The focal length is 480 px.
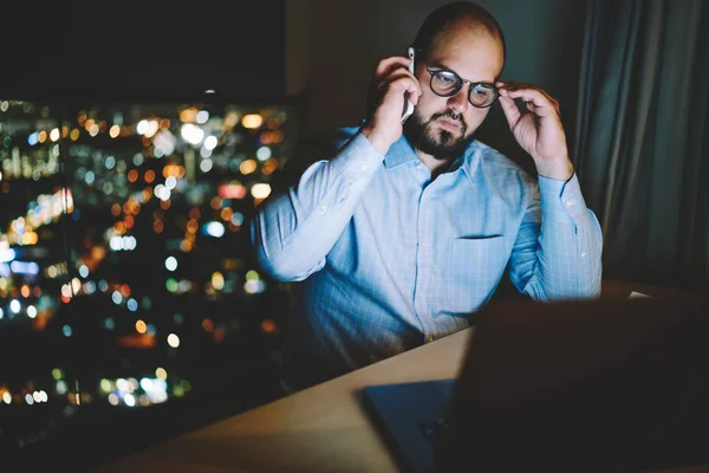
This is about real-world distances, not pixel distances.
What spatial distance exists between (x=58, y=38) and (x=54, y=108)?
407mm

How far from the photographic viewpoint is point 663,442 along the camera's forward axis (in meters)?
0.42

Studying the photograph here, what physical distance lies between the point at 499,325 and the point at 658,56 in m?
1.58

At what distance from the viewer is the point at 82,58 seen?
7.88ft

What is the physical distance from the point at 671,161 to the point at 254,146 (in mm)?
2814

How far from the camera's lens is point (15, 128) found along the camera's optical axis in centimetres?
264

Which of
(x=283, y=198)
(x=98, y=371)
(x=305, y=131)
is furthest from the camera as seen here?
(x=98, y=371)

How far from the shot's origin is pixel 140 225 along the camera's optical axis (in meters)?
4.21

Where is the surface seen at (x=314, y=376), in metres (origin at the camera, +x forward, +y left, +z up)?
(1.30, 0.11, -0.38)

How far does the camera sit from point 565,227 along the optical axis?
1237 millimetres

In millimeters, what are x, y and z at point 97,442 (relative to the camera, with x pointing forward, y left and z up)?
(2217, 1180, -947)

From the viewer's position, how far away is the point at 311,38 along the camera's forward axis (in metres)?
2.66

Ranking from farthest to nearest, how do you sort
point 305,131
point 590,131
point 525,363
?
1. point 305,131
2. point 590,131
3. point 525,363

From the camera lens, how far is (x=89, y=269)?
3752 millimetres

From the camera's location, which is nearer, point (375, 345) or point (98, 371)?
point (375, 345)

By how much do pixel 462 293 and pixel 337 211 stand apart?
1.50ft

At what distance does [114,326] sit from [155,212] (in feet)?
3.30

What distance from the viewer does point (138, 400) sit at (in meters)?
2.86

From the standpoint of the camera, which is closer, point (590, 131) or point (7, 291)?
point (590, 131)

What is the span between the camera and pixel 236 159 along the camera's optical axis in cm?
400

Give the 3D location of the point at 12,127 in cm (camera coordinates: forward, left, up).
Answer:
(263, 187, 60)

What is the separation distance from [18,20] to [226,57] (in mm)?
1024

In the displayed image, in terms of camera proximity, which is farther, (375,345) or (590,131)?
(590,131)
